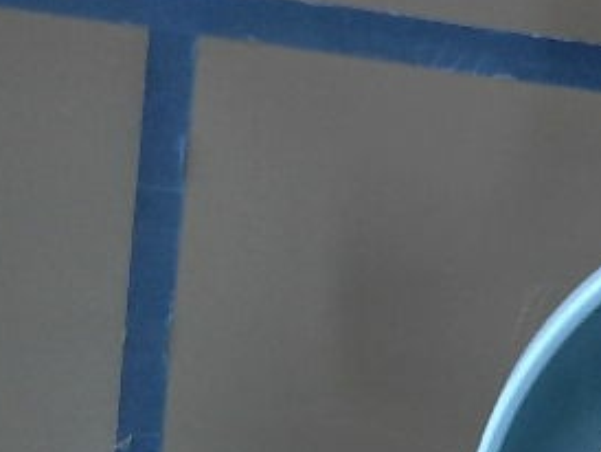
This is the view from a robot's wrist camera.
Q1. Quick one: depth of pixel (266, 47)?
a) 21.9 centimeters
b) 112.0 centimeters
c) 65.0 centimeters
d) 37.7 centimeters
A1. a)

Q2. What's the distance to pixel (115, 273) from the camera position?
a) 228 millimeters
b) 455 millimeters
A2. a)

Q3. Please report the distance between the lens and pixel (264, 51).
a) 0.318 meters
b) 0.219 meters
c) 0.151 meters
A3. b)

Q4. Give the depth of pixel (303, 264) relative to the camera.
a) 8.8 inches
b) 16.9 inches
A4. a)

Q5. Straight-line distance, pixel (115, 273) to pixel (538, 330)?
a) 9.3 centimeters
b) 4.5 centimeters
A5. a)

